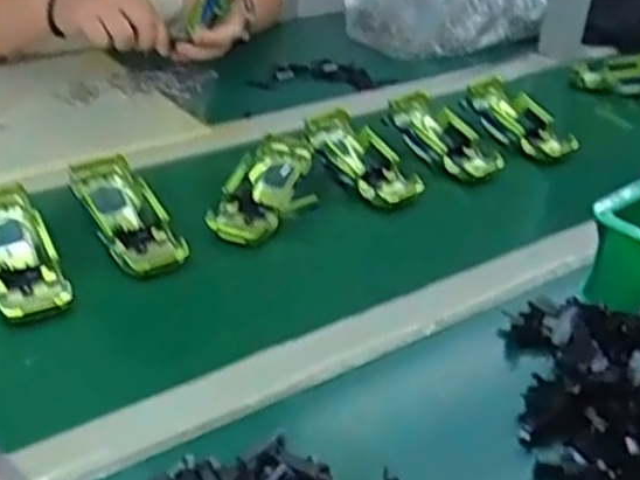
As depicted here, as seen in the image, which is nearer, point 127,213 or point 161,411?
point 161,411

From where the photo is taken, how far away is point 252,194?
0.728 metres

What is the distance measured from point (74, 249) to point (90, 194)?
0.371 feet

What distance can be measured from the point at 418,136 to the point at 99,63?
395 millimetres

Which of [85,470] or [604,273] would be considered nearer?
[85,470]

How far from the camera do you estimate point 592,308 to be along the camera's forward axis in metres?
0.576

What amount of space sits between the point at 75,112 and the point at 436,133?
0.390 metres

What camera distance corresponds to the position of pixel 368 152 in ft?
2.583

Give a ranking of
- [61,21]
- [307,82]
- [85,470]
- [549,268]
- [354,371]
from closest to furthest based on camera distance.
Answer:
[85,470] < [354,371] < [549,268] < [61,21] < [307,82]

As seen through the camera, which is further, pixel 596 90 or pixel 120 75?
pixel 596 90

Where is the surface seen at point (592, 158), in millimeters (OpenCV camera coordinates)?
(375, -112, 1115)

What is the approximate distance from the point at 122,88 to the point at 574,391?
0.618 meters

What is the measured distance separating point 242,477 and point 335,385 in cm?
10.0

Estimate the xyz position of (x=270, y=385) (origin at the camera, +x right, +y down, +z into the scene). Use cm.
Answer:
(-3.2, 9.4, 51.6)

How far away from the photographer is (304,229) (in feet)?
2.485

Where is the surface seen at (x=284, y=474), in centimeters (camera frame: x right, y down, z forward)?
(-2.0, 13.1, 44.8)

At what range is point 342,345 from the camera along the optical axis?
56.2cm

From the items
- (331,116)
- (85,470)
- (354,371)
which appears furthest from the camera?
(331,116)

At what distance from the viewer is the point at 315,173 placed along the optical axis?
2.537 ft

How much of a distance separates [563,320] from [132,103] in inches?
21.42

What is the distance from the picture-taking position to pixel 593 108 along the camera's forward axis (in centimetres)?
103.6

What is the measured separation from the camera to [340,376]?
535mm

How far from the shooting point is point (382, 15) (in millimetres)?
1120
